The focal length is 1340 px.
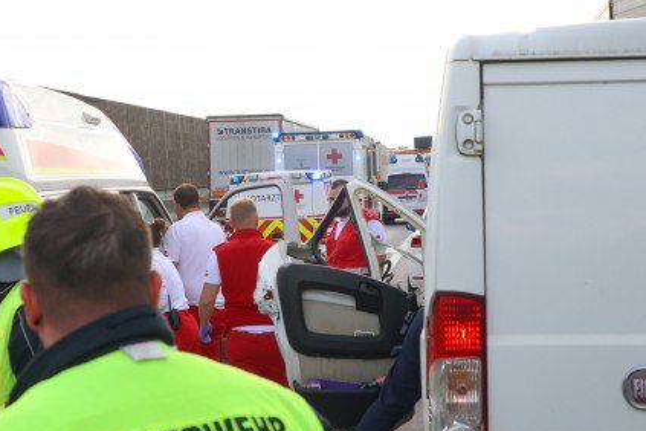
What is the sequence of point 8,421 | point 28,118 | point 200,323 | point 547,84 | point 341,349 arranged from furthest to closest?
point 200,323, point 28,118, point 341,349, point 547,84, point 8,421

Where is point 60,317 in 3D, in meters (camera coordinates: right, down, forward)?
(-0.42, 0.16, 2.12)

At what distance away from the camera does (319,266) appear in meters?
6.00

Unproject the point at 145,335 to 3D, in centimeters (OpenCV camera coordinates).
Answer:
(-28, 19, 208)

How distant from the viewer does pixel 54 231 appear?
2.14 m

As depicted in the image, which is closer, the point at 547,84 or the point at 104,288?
the point at 104,288

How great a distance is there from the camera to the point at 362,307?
601 cm

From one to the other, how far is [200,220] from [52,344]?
28.1 ft

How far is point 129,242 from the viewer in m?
2.15

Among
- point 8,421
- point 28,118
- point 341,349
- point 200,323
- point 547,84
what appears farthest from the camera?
point 200,323

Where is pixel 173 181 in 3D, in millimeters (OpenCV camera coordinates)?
(-5004, -1150, 44772)

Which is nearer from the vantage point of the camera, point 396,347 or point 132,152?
point 396,347

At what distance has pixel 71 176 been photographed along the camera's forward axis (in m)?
8.18

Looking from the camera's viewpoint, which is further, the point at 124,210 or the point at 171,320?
the point at 171,320

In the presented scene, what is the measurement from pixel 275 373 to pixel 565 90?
5.09 meters

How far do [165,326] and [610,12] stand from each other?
112ft

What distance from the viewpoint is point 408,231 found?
1931 inches

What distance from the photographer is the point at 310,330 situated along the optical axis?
6004 millimetres

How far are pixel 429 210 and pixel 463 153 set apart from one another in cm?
24

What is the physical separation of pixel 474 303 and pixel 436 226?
9.9 inches

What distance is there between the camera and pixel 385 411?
5882 millimetres

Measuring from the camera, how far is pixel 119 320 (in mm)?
2062

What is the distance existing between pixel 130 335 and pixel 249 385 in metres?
0.21
